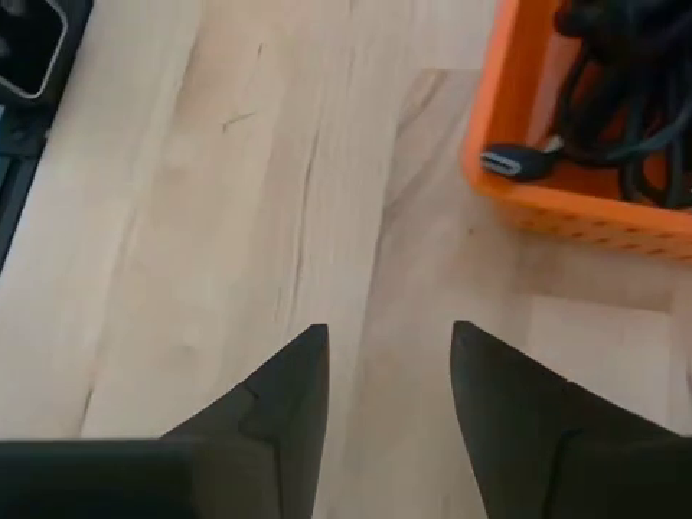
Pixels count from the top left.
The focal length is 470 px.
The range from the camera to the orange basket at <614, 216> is 9.4 centimeters.
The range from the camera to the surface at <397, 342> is 15.2 centimeters.
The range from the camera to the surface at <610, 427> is 6.1 centimeters.
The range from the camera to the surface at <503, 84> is 10.8 centimeters.
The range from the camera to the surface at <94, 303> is 17.8 centimeters.
